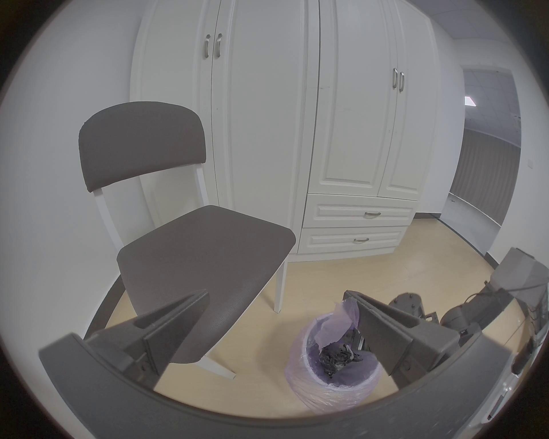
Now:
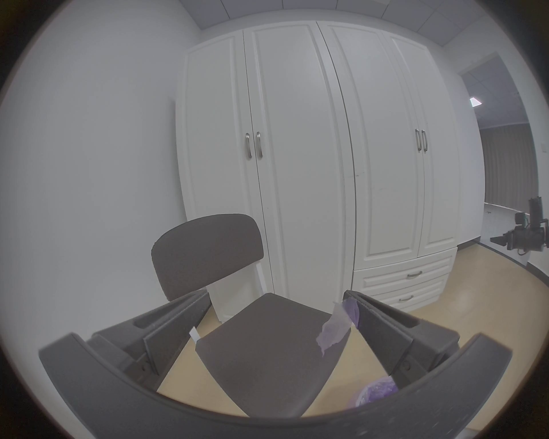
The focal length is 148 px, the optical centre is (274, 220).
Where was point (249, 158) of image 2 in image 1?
[205, 57]
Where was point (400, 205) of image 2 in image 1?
[365, 132]
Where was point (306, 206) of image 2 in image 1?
[260, 110]
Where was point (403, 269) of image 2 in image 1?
[361, 205]
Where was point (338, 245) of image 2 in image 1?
[292, 160]
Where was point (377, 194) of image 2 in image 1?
[341, 113]
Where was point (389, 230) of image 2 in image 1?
[350, 155]
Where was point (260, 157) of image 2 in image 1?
[216, 57]
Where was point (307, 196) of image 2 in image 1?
[262, 99]
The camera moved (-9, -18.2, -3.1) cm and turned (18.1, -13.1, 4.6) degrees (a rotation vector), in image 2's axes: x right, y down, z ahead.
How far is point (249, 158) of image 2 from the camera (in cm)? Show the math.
Match in image 1: (205, 57)
Lens distortion: too large to triangulate
Depth ≈ 58.6 cm
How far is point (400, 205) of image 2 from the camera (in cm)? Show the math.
Match in image 1: (365, 132)
Lens distortion: too large to triangulate
Depth ≈ 55.7 cm
